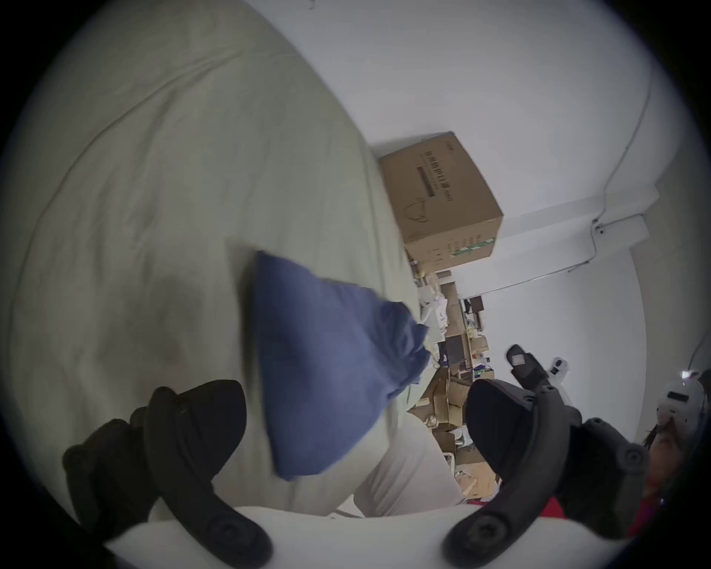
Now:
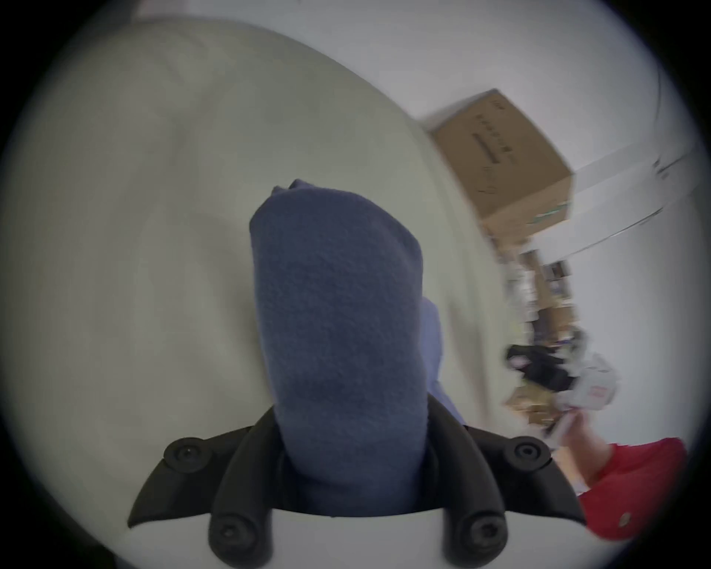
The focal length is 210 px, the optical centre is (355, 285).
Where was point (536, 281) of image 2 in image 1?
[448, 309]
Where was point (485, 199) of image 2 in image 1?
[413, 227]
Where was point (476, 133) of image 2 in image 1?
[420, 167]
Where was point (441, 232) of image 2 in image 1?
[362, 239]
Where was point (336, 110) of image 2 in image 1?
[298, 113]
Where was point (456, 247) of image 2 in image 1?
[374, 256]
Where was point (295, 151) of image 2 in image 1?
[253, 135]
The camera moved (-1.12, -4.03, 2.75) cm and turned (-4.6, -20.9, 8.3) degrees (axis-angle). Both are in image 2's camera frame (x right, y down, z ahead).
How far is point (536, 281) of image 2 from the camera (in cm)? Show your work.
Same point in image 1: (448, 309)
Lens distortion: too large to triangulate
Estimated depth ≈ 134.4 cm
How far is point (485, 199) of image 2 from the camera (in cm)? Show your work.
Same point in image 1: (413, 227)
Lens distortion: too large to triangulate
Estimated depth ≈ 72.1 cm
